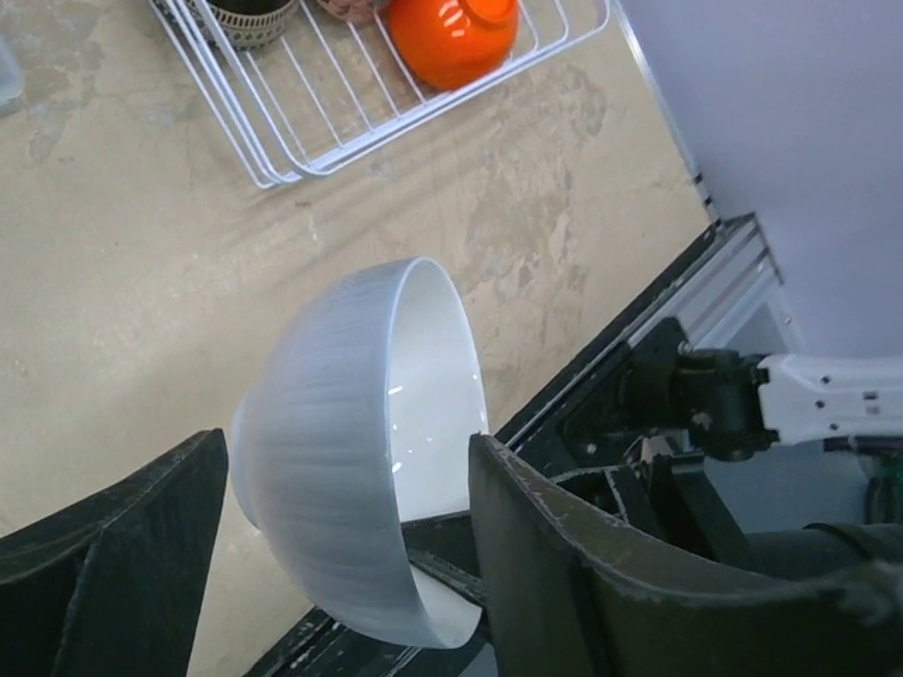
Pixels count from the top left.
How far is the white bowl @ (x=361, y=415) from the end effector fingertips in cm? 0.8 centimetres
